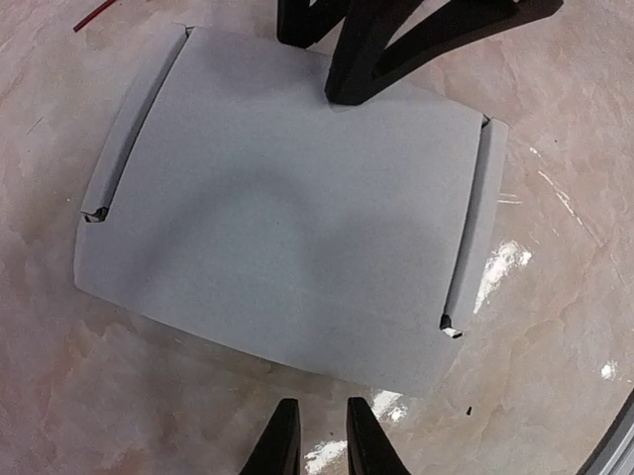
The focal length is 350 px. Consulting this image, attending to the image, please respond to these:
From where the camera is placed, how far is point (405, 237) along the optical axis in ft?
0.347

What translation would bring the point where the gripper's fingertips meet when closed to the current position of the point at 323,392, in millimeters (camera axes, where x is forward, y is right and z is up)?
(30, 1, -8)

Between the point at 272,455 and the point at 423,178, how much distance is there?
0.090 m

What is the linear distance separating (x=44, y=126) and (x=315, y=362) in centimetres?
16.3

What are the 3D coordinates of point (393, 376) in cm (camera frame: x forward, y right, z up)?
(10.4, 2.4, -4.4)

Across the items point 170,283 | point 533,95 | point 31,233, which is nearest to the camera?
point 170,283

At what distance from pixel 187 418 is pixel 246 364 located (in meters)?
0.034

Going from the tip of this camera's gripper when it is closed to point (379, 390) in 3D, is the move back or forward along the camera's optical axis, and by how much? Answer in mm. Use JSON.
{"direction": "forward", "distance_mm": 32}

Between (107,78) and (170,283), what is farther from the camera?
(107,78)

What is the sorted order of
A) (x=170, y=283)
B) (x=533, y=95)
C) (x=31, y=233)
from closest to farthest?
(x=170, y=283), (x=31, y=233), (x=533, y=95)

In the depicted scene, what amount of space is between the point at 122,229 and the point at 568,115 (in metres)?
0.213

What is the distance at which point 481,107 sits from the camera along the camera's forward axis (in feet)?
0.469

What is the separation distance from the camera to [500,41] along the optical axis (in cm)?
15.0

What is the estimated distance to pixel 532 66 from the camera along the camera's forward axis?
15.0cm

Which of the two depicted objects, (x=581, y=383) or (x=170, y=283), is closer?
(x=170, y=283)

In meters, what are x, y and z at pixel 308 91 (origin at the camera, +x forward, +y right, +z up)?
(0.109, -0.003, 0.049)

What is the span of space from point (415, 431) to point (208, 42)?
17.1 cm

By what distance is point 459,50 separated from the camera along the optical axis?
146 millimetres

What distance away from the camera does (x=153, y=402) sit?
119 millimetres

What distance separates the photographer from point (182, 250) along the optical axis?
3.95 inches

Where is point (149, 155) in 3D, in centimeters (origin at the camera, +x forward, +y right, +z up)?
(10.2, -5.5, 2.7)

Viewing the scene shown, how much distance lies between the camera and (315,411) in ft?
0.405

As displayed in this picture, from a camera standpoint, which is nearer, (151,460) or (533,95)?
(151,460)

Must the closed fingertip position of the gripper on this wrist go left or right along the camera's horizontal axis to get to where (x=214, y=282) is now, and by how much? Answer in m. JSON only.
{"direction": "left", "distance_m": 0.032}

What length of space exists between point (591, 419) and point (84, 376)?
251 mm

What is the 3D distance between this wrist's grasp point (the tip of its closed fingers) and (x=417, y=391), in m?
0.033

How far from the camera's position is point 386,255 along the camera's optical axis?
105mm
